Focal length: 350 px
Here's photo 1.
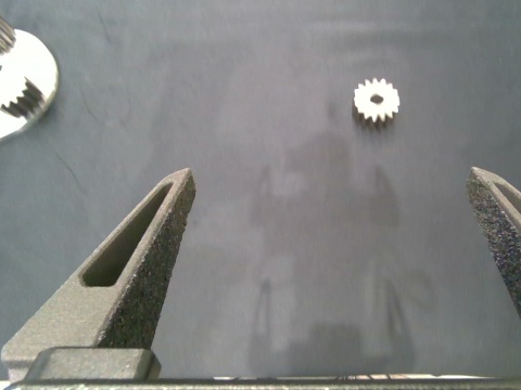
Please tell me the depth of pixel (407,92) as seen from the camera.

343 millimetres.

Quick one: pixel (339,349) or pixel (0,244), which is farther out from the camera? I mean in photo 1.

Pixel (0,244).

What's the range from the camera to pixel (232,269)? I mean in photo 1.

314 millimetres.

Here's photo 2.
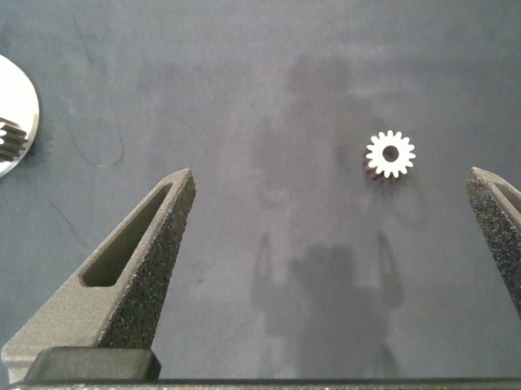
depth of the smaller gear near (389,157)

304 millimetres.

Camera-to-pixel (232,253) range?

325 millimetres.

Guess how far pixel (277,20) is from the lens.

348 millimetres.

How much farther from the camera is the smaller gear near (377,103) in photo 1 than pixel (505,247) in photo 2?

232 millimetres.

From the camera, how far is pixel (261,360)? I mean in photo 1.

287 millimetres.

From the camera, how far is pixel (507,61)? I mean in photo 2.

312 millimetres.

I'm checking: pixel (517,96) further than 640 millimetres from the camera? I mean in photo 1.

No.

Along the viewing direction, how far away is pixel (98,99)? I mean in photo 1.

390 millimetres.

